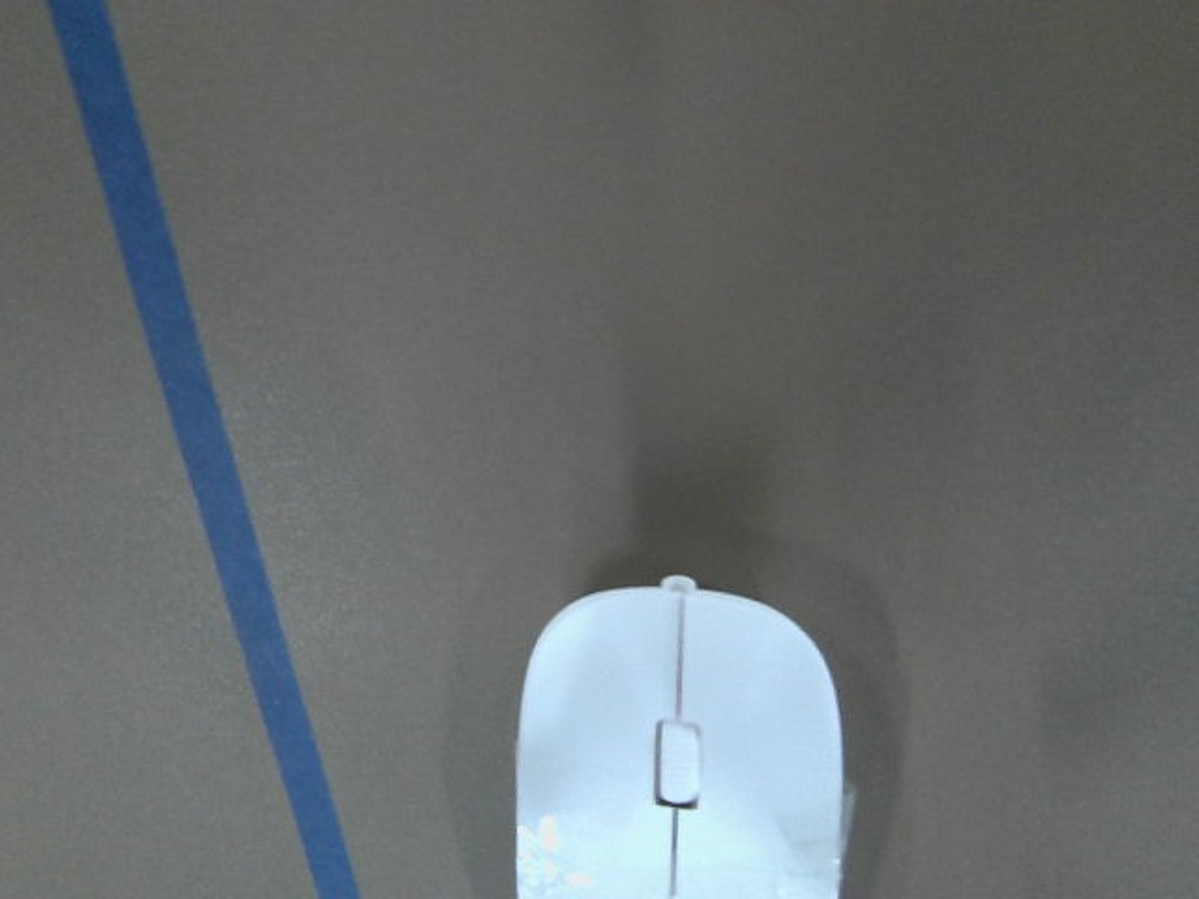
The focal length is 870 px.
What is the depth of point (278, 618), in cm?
18.2
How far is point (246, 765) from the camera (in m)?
0.197
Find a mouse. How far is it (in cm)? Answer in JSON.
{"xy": [680, 725], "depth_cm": 14.6}
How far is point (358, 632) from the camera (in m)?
0.180
